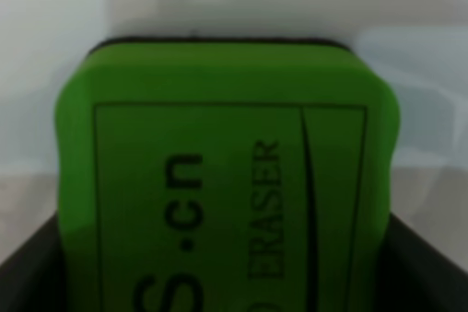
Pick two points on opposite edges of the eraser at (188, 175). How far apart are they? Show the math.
Physical size ≈ 5.6 cm
Opposite edges: (60, 175), (390, 175)
Size in the image = 390 - 60 = 330 px
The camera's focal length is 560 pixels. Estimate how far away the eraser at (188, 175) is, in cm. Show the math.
Distance from the camera = focal length · physical size / size in the image = 560 · 5.6 / 330 = 9.5 cm
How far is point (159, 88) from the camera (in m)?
0.091
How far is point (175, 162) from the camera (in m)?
0.094
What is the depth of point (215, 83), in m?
0.092
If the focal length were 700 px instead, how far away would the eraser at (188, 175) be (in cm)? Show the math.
Distance from the camera = focal length · physical size / size in the image = 700 · 5.6 / 330 = 11.9 cm
